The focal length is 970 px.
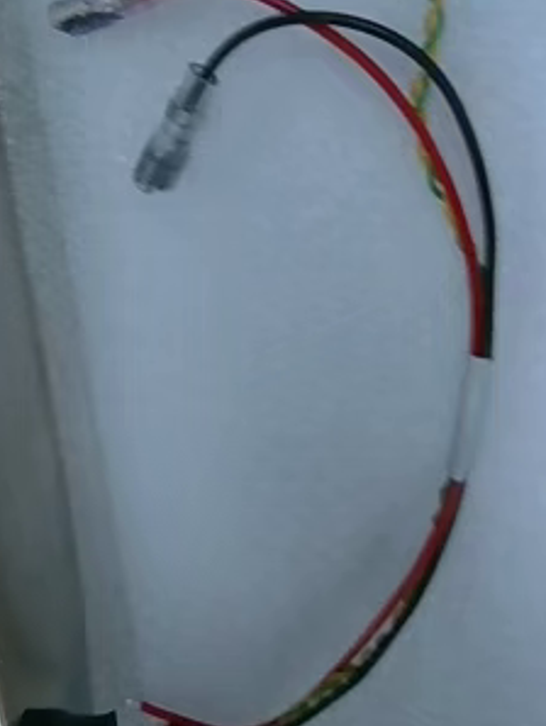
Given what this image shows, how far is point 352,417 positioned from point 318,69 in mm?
62

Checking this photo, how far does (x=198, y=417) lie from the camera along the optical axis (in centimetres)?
18.3

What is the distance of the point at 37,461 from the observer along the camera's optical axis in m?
0.19

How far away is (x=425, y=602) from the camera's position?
0.19 m

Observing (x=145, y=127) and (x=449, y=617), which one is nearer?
(x=145, y=127)

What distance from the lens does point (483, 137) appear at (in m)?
0.15

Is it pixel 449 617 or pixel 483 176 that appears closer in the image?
pixel 483 176

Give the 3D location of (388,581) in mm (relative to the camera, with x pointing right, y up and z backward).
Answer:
(22, -41, -186)

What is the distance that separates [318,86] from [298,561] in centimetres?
9.1

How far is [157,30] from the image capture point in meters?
0.15

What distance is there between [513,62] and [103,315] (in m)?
0.09

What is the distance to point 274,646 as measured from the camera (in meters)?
0.20

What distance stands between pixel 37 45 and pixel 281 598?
11.3 cm

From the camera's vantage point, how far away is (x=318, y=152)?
0.512 feet

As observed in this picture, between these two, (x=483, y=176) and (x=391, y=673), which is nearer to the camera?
(x=483, y=176)

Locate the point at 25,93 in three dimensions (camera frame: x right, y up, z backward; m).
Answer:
(-0.042, 0.047, -0.165)

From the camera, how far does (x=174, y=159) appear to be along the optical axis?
16.3 cm

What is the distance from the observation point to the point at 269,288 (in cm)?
16.9

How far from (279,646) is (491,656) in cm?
4.2

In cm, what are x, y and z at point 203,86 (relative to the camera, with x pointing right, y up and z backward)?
(-1.1, 4.6, -15.6)

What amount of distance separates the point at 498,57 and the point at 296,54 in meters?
0.03
